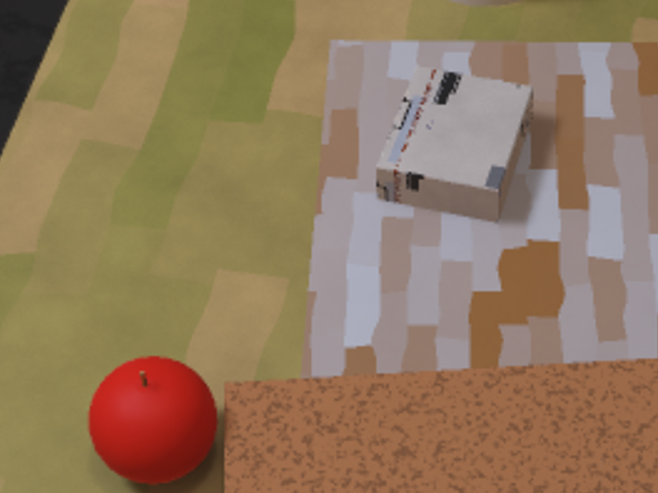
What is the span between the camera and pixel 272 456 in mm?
808

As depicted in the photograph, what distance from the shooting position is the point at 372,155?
3.172 feet

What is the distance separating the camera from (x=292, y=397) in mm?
831

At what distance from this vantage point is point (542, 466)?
796mm

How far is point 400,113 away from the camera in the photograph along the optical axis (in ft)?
3.12
